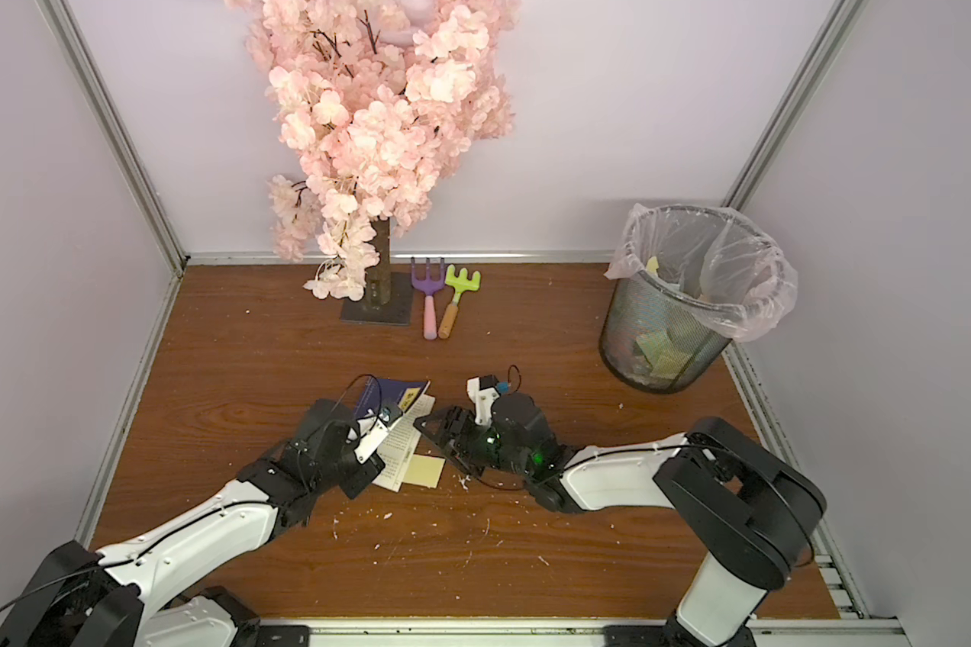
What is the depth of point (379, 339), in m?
1.108
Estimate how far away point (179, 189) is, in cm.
115.6
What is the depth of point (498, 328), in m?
1.113
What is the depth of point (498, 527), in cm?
86.1
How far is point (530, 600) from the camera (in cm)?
80.2
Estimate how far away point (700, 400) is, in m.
1.005
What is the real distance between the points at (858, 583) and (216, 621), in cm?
93.5
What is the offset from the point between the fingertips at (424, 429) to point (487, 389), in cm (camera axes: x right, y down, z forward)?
9.8, -7.0, -2.9
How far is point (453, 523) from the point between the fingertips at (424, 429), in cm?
15.0
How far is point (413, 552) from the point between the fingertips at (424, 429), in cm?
18.2
